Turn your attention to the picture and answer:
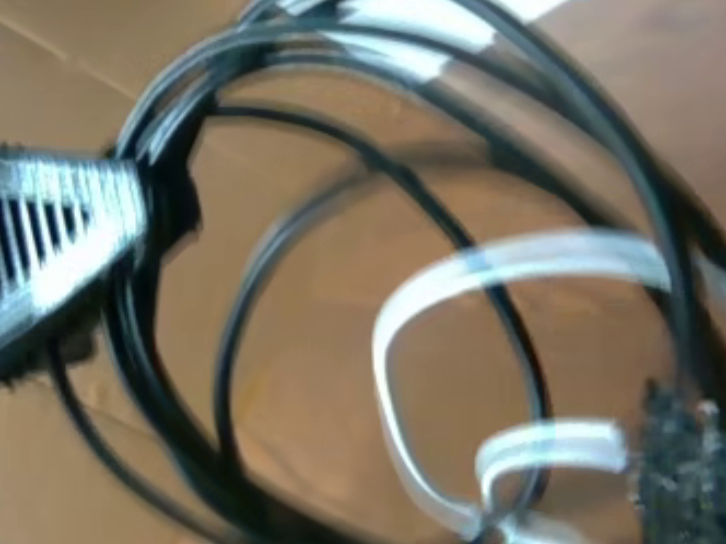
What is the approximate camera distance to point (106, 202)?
14.4 cm

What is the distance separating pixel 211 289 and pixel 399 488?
1.606 feet

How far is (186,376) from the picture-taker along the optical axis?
93.3 centimetres

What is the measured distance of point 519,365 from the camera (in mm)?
490

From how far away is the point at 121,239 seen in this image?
0.144 metres

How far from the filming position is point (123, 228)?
143mm

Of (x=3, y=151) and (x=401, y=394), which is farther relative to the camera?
(x=401, y=394)

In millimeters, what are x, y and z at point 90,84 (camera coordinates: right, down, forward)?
(-357, -247, 882)

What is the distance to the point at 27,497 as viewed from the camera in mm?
851

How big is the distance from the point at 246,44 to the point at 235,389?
859 millimetres

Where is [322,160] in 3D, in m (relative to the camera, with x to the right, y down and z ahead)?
(-0.060, -0.159, 1.005)

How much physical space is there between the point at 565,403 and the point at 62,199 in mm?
352

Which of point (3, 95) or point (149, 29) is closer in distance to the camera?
point (3, 95)

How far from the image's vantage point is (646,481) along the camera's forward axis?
0.091 metres

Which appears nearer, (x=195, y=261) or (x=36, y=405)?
(x=36, y=405)

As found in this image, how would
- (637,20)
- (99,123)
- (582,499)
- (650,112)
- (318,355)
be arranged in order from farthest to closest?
(99,123)
(318,355)
(637,20)
(650,112)
(582,499)

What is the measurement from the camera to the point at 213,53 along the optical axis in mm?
145

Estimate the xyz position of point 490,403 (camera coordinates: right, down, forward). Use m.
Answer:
(0.083, 0.087, 0.496)

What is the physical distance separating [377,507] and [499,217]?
9.87 inches

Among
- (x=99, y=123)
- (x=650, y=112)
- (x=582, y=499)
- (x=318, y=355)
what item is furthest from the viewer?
(x=99, y=123)

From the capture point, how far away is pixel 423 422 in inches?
21.87

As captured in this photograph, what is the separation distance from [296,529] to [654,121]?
42.7 cm

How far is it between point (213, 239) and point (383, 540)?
1.750ft
